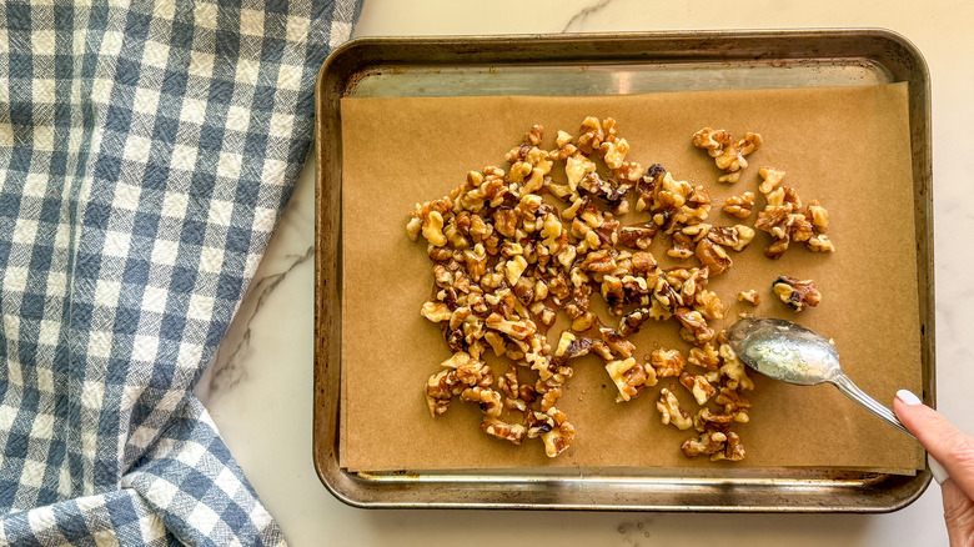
| the metal baking sheet rim at pixel (592,478) distance from lens (inches) | 23 |
| real length of the parchment paper at pixel (659,129) (inches) | 12 |
| the metal baking sheet rim at pixel (592,478) - width (inches) | 13 |
